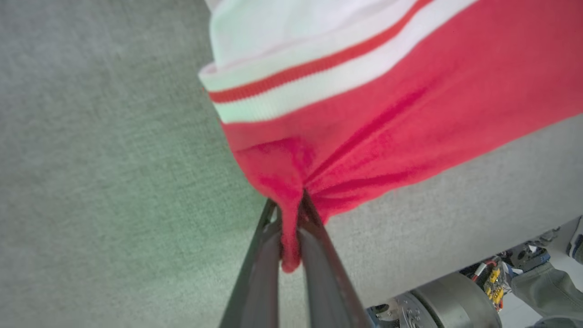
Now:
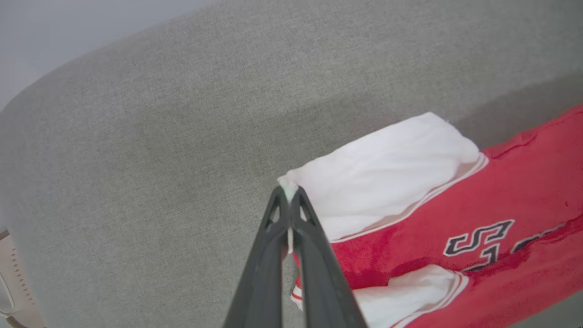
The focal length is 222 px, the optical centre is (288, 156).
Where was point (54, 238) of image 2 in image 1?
out of view
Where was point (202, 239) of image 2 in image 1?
out of view
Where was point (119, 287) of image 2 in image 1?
out of view
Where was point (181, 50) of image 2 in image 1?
out of view
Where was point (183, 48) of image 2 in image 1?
out of view
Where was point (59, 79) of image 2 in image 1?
out of view
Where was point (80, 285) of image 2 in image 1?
out of view
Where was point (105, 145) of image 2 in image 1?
out of view
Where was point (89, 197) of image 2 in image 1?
out of view
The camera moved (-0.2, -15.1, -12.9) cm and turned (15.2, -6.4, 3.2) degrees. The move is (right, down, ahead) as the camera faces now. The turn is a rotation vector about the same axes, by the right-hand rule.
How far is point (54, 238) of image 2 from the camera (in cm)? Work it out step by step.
Same point in image 1: out of view, so can't triangulate
Estimated depth ≈ 22.6 cm
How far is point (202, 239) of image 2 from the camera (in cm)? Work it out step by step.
Same point in image 1: out of view, so can't triangulate
Estimated depth ≈ 22.6 cm
